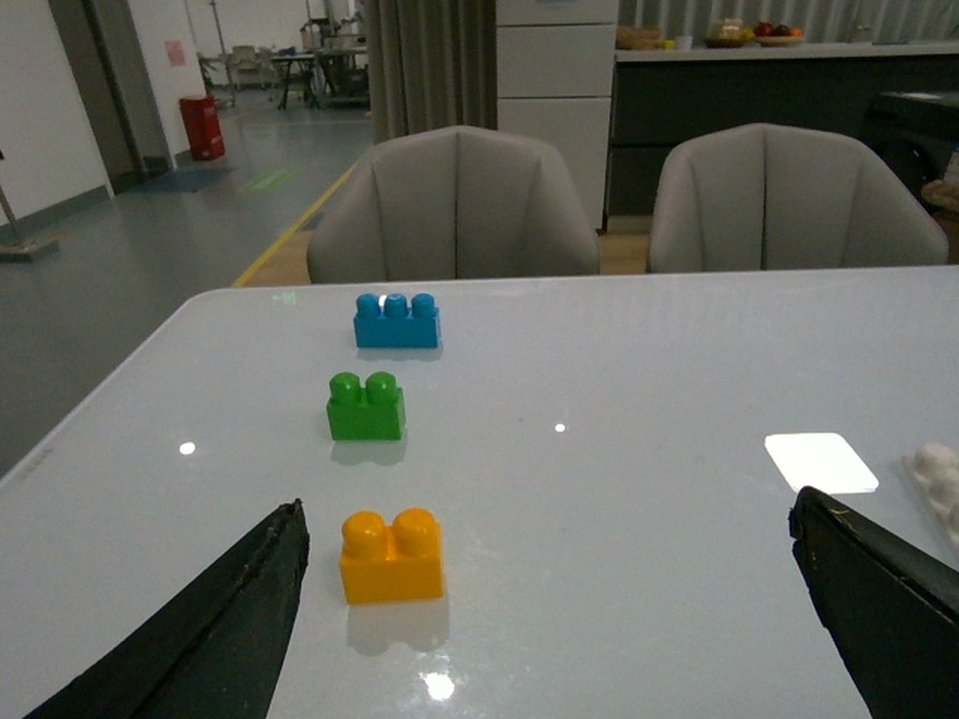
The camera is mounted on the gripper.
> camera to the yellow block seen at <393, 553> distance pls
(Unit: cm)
38 cm
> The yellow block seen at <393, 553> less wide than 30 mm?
No
